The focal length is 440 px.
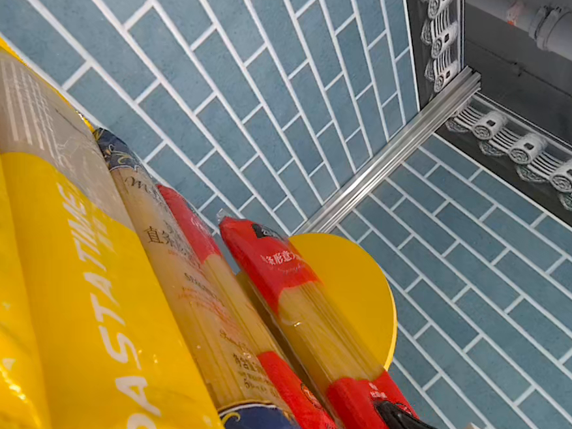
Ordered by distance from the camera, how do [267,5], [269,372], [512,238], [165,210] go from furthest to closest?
[512,238]
[267,5]
[165,210]
[269,372]

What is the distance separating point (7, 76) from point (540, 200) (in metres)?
0.728

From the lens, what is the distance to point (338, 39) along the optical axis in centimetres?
60.9

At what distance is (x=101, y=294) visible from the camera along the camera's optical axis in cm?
14.9

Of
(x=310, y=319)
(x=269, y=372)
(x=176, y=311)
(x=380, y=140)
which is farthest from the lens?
(x=380, y=140)

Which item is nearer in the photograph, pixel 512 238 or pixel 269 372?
pixel 269 372

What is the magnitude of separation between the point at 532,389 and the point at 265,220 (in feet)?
1.526

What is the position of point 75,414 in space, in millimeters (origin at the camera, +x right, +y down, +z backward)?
(-50, 45, -101)

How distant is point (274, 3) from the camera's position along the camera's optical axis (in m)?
0.519

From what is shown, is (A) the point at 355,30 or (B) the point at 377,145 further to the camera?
(B) the point at 377,145

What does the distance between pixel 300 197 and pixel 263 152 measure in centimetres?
14.5

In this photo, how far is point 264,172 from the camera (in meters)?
0.681

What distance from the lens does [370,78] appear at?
0.696 metres

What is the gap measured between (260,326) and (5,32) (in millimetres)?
324

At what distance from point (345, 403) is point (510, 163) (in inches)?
23.70

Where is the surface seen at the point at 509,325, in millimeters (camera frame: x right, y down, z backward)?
(333, 158, -649)

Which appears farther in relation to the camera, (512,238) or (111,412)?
(512,238)

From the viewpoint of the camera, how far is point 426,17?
68.7 cm

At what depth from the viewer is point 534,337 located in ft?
2.065

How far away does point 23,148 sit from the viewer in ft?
0.653

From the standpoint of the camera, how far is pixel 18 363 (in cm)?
8.8

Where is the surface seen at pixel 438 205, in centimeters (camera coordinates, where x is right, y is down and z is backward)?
(26.7, -1.1, -77.4)

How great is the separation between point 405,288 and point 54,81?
57.3 cm
